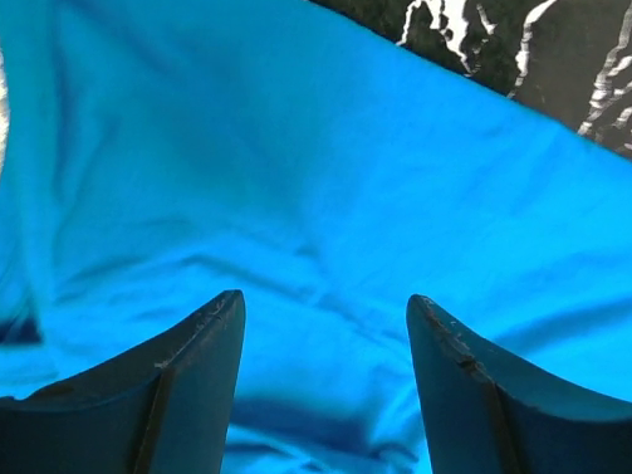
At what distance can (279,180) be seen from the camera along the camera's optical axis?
180mm

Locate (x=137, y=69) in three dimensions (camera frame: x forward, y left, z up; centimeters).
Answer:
(15.3, 5.5, 5.2)

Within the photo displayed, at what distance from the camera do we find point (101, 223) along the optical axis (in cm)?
17.0

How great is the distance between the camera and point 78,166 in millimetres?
161

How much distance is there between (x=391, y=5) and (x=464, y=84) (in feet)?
0.133

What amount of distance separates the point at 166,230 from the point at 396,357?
12.4 cm

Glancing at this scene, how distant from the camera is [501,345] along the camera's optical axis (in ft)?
0.810

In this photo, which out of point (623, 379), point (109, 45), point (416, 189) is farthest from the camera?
point (623, 379)

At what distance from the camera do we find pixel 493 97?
187 millimetres

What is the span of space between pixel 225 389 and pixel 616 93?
7.77 inches

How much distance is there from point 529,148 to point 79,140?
0.170 meters

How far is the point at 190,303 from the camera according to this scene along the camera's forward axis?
19.0cm

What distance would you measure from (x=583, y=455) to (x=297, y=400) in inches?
7.54

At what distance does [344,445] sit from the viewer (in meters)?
0.248

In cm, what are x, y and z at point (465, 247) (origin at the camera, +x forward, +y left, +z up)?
(21.5, -6.6, -0.4)

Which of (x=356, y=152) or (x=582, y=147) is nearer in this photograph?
(x=356, y=152)

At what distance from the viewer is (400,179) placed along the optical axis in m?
0.192

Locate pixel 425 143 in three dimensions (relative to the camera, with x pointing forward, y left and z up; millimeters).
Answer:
(188, -42, 36)

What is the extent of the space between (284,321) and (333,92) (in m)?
0.094

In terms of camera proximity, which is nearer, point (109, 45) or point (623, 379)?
point (109, 45)

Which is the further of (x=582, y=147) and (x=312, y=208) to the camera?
(x=582, y=147)

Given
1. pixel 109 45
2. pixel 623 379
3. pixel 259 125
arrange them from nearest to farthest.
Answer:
pixel 109 45
pixel 259 125
pixel 623 379

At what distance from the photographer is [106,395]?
0.073 m
